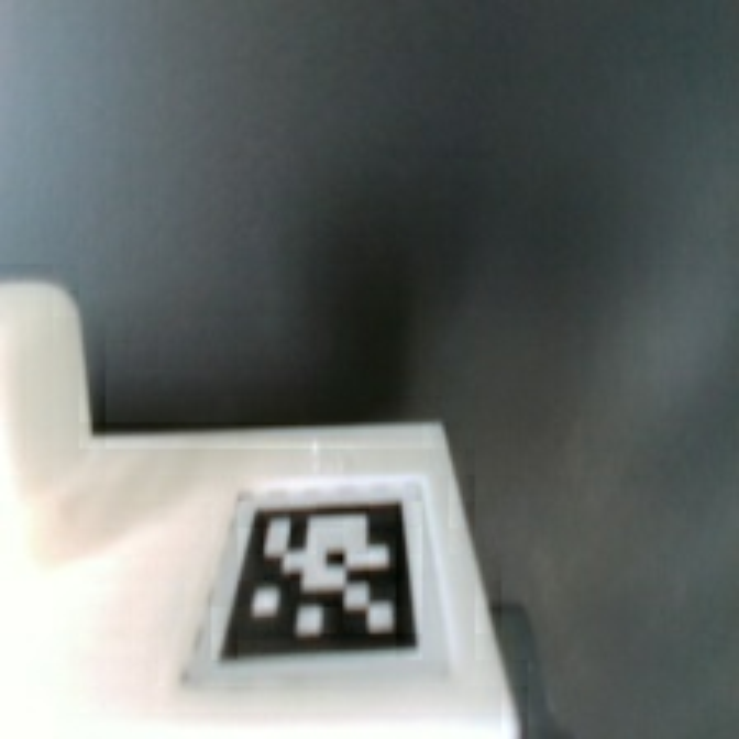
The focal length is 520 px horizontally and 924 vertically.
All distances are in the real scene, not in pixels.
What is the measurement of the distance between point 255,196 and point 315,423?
0.095 ft

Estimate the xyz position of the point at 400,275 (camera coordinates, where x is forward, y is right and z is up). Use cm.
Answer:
(10.5, 0.5, 1.0)

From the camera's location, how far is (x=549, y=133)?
0.10 meters

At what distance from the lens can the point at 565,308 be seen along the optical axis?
0.11 meters

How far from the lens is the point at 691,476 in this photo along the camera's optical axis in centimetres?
11.6

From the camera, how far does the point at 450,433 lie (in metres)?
0.11

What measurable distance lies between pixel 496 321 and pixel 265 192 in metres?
0.05

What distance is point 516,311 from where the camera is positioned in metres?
0.11

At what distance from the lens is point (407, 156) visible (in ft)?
0.33

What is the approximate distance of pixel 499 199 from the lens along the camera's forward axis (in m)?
0.10

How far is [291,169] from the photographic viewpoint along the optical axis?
10.1cm

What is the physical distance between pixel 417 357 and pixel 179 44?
0.06m

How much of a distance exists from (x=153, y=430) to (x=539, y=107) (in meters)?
0.09

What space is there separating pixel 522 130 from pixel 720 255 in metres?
0.04

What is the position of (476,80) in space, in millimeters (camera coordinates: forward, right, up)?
(100, 19, 30)

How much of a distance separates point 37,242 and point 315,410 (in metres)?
0.06

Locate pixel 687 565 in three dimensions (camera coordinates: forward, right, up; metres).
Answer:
(0.119, 0.072, -0.026)

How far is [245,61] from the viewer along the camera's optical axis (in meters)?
0.10
